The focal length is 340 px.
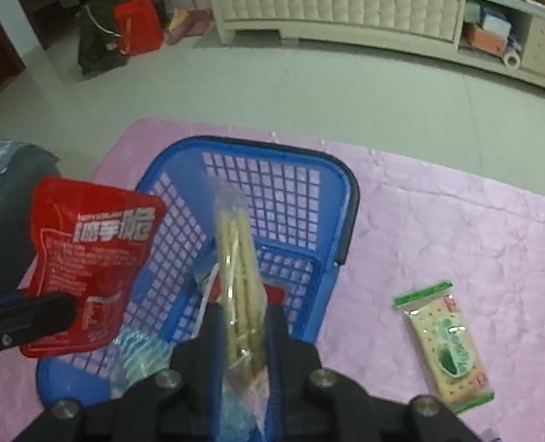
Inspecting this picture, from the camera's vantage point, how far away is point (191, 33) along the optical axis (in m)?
1.708

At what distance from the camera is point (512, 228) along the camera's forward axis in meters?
0.345

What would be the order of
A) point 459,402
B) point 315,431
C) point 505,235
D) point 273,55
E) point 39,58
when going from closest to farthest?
point 315,431
point 459,402
point 505,235
point 273,55
point 39,58

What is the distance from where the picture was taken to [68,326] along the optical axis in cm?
12.7

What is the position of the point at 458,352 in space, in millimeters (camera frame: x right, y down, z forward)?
(176, 121, 267)

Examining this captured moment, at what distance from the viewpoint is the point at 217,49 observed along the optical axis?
5.039 ft

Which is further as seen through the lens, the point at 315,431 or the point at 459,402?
the point at 459,402

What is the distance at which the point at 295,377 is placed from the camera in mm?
80

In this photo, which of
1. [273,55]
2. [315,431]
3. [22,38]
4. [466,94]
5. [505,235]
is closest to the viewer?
[315,431]

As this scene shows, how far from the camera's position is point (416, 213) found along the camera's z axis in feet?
1.228

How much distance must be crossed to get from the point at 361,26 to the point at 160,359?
1491 millimetres

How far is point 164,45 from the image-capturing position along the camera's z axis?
5.482ft

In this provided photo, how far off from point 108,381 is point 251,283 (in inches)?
8.43

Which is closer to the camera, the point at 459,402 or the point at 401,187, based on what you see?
the point at 459,402

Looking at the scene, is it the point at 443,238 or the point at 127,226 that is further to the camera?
the point at 443,238

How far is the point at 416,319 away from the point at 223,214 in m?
0.232

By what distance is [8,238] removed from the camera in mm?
542

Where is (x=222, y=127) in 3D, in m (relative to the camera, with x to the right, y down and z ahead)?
(-0.075, -0.143, 0.501)

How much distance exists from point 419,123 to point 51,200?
1189mm

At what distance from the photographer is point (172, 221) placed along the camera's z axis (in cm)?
32.0

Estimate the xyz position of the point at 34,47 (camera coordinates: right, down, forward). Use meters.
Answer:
(-1.958, -1.490, 2.064)

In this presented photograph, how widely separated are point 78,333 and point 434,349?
11.32 inches
